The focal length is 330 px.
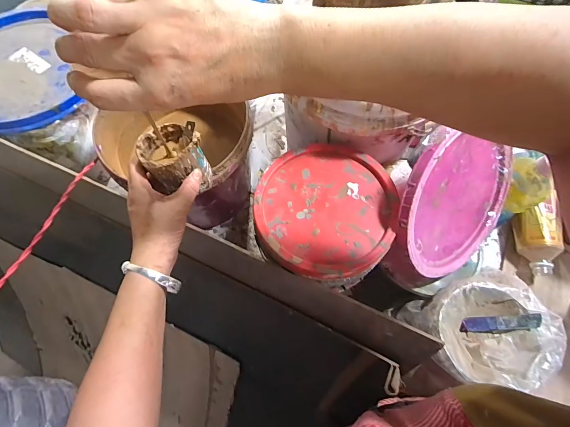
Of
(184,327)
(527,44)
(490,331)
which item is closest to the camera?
(527,44)

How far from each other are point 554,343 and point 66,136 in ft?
2.46

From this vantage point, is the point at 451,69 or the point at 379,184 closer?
the point at 451,69

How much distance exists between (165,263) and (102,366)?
0.344 ft

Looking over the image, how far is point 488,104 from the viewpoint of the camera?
0.20m

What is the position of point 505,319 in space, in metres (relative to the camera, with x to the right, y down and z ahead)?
(0.294, 0.142, 0.438)

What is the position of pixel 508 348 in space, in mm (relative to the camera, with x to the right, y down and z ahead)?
(292, 177, 429)

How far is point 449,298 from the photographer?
17.45 inches

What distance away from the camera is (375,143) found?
47.7 cm

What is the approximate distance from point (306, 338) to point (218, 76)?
0.41 meters

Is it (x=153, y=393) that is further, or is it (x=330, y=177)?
(x=330, y=177)

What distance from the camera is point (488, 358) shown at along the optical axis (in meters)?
0.42

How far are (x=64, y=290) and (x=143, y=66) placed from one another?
78.2cm

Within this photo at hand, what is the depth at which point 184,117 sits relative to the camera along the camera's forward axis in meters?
0.60

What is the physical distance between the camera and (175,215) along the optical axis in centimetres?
34.9

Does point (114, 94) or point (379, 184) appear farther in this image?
point (379, 184)

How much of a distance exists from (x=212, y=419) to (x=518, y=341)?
75.2cm

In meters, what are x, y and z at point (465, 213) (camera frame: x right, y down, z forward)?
(0.262, 0.000, 0.477)

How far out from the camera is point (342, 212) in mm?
432

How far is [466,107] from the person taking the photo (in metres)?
0.20

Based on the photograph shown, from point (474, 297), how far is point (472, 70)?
36.7cm

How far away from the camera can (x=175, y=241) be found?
35.1 centimetres

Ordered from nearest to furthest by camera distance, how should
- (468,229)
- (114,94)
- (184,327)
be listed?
(114,94) < (468,229) < (184,327)
